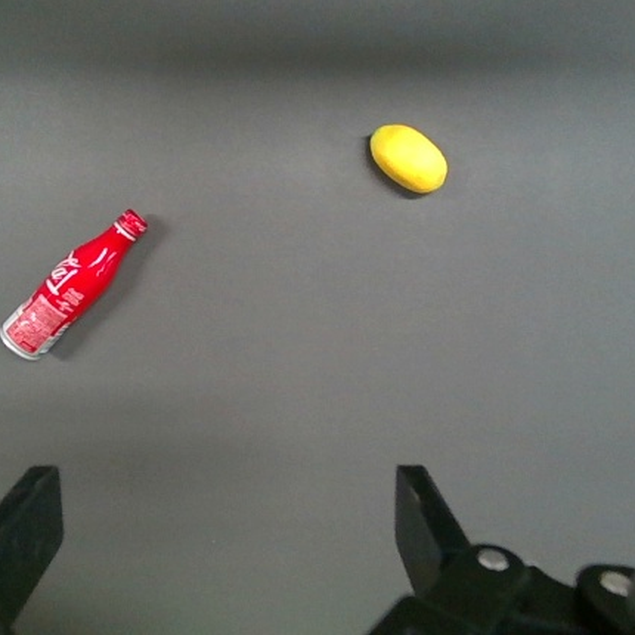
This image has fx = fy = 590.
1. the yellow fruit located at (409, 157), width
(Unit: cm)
The real width of the yellow fruit located at (409, 157) is roughly 4.8 cm.
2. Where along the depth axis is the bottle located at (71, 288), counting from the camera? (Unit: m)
Measured from the camera, the bottle located at (71, 288) is 0.541 m away.
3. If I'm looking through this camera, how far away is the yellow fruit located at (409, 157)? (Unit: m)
In camera coordinates, the yellow fruit located at (409, 157) has a depth of 0.534 m.
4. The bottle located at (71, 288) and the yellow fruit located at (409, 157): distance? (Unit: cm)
The bottle located at (71, 288) and the yellow fruit located at (409, 157) sit about 33.3 cm from each other.
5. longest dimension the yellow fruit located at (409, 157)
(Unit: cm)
Measured end to end, the yellow fruit located at (409, 157) is approximately 8.1 cm.
